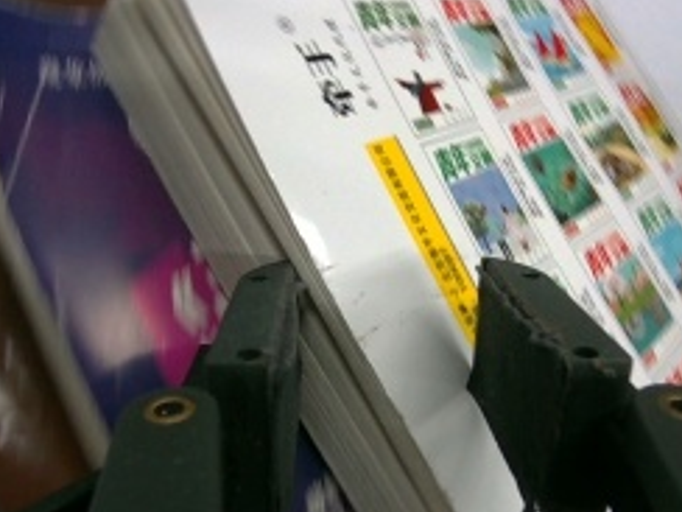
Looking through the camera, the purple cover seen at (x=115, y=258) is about 109 mm away.
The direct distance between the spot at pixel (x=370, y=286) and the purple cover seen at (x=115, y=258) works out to 47 mm.
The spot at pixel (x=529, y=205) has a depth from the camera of 149 mm.
